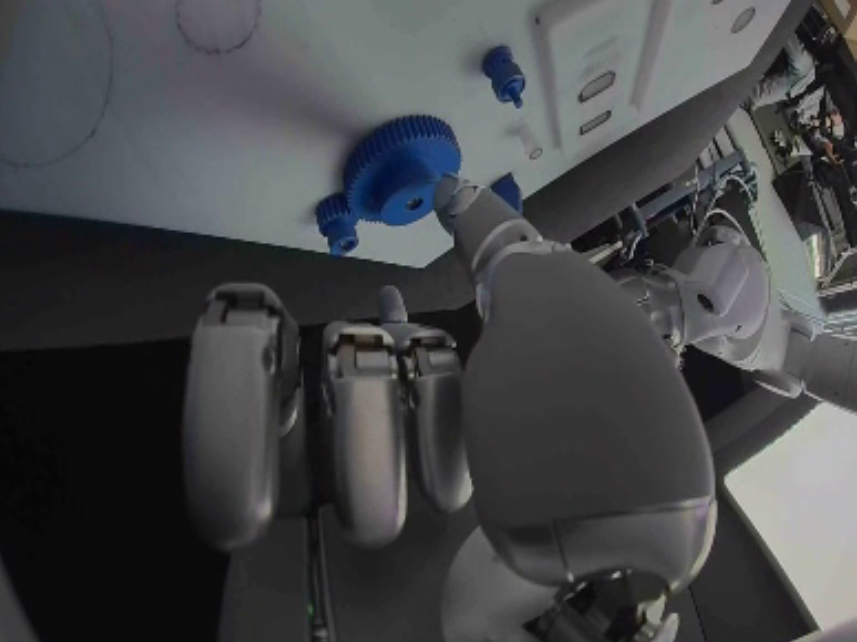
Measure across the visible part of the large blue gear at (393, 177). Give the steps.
True size ≈ 5.2 cm
Endpoints: (365, 218), (435, 118)
Apparent size = √((435 − 365)² + (218 − 118)²) = 122 px
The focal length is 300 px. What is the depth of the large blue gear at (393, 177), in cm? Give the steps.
Depth = focal length × true size ÷ apparent size = 300 × 5.2 ÷ 122 = 12.8 cm
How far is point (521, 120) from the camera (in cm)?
15.9
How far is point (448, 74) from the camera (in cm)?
10.8
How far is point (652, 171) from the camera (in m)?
0.405
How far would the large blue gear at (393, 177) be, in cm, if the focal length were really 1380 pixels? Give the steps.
Depth = focal length × true size ÷ apparent size = 1380 × 5.2 ÷ 122 = 58.8 cm
